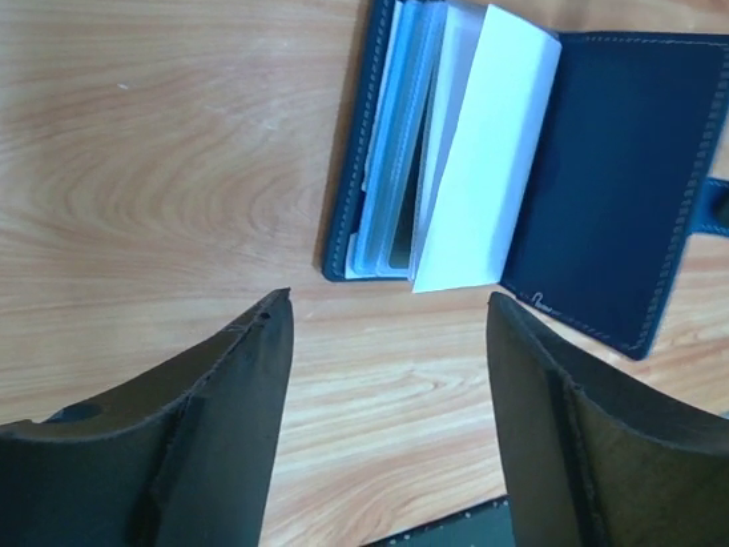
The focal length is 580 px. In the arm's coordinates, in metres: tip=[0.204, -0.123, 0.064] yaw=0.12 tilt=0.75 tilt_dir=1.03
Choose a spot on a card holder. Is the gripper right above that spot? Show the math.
Card holder: pixel (624, 194)
Going straight down, the gripper lands at: (300, 234)
Error right in the image ≈ 0.095 m
Error up in the image ≈ 0.016 m
Image right, in the arm's axes = (cos(yaw), sin(yaw)) = (cos(0.12), sin(0.12)) = (0.993, 0.120)
Image up, in the arm's axes = (-sin(yaw), cos(yaw)) = (-0.120, 0.993)
Move = error right · image right + error up · image up = 0.095 · (0.993, 0.120) + 0.016 · (-0.120, 0.993) = (0.092, 0.027) m
Target = tip + move = (0.204, -0.123) + (0.092, 0.027) = (0.296, -0.096) m
Distance to move = √(0.092² + 0.027²) = 0.096 m
Lined up (within 0.02 m)? 0.096 ≥ 0.02, so no
